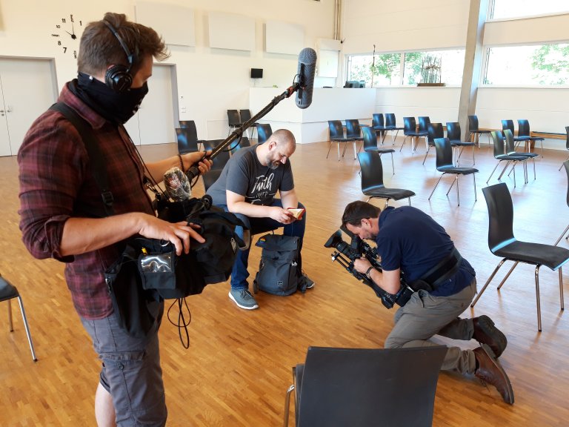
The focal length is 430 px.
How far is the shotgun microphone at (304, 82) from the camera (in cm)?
187.2
